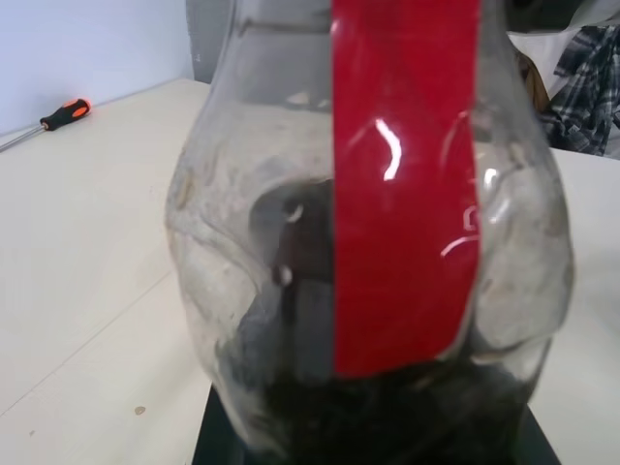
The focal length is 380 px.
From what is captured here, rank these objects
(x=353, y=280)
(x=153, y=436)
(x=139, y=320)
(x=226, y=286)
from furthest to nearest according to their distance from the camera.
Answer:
(x=139, y=320) → (x=153, y=436) → (x=226, y=286) → (x=353, y=280)

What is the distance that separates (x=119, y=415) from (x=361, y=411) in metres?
0.203

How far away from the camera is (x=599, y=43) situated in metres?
0.999

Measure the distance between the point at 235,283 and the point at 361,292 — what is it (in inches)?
2.52

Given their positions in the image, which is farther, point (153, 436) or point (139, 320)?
point (139, 320)

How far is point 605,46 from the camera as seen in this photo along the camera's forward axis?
3.248 ft

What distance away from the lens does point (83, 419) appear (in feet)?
0.695

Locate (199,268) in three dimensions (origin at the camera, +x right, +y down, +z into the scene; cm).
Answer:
(-4.9, 1.5, 16.9)

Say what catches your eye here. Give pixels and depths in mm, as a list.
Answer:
- dark liquid (387, 416): 65 mm

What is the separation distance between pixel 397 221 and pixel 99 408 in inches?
8.25

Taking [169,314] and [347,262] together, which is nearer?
[347,262]

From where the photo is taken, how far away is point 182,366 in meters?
0.242

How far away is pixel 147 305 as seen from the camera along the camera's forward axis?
0.282 meters

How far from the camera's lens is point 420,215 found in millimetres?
116

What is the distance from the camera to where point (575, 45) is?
3.406ft

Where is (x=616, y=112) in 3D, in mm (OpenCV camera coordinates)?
(816, -326, 1001)

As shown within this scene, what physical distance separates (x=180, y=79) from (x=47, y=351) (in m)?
0.674

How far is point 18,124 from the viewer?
21.64 inches
